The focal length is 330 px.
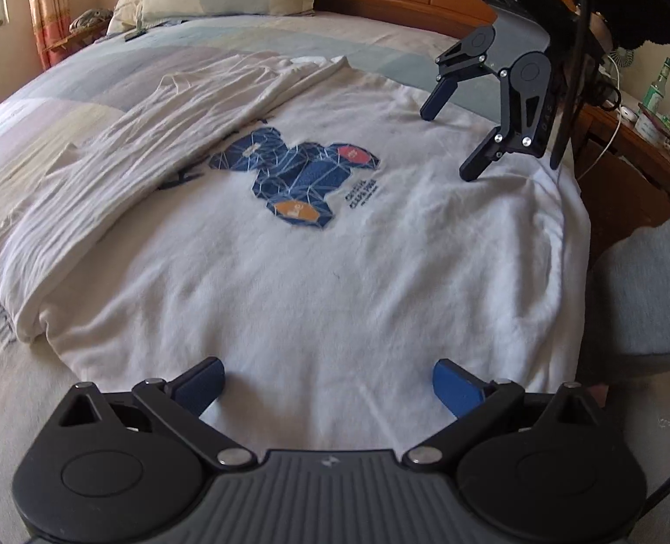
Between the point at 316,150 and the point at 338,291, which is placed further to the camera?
the point at 316,150

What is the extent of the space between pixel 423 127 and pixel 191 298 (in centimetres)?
26.0

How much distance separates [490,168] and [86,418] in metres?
0.313

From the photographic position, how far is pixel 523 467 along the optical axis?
0.048 metres

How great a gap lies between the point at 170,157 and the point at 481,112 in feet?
1.144

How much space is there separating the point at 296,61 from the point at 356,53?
12.6 centimetres

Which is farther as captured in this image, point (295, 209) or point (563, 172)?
point (563, 172)

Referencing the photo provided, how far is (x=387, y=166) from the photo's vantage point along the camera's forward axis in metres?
0.242

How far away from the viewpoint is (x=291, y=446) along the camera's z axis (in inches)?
4.91

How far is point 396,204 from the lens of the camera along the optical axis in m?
0.214

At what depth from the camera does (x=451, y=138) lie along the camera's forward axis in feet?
0.926

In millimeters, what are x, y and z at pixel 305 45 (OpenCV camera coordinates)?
(-48, -387, 455)

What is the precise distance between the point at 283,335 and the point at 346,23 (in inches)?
29.50

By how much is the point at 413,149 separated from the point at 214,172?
0.540 ft

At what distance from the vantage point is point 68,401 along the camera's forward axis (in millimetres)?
64

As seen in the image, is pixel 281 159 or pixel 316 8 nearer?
pixel 281 159

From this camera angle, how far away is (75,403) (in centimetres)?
6.4

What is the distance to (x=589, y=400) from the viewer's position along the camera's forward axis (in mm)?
66

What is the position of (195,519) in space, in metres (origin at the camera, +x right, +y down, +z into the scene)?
(-0.023, 0.040, 0.037)

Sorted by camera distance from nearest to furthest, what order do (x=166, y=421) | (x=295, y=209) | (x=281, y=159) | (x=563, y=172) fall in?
(x=166, y=421) → (x=295, y=209) → (x=281, y=159) → (x=563, y=172)

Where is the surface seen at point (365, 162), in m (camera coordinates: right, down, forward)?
(0.024, -0.085, 0.241)

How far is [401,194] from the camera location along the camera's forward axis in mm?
221

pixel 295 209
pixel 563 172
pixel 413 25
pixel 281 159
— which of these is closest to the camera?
pixel 295 209
